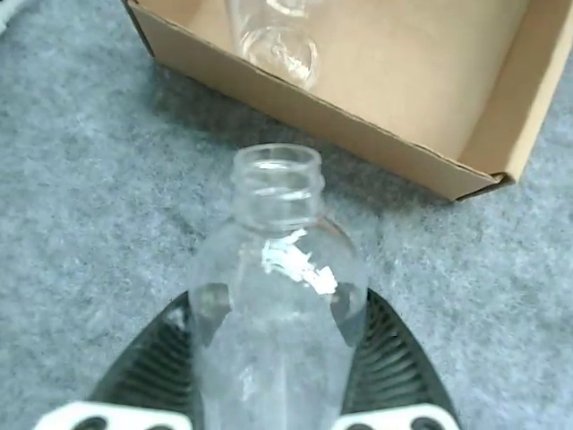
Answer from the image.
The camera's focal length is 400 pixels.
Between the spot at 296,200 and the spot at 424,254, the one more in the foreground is the spot at 296,200.
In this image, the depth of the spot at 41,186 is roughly 0.17 meters.
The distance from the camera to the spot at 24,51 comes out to 0.18 meters.
